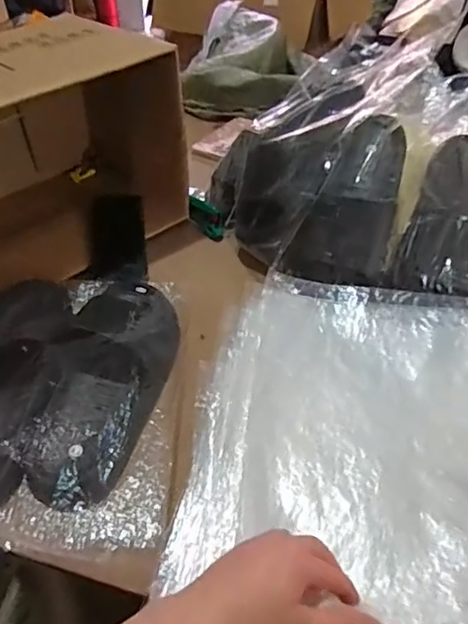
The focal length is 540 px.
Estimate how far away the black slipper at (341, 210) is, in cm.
68.2
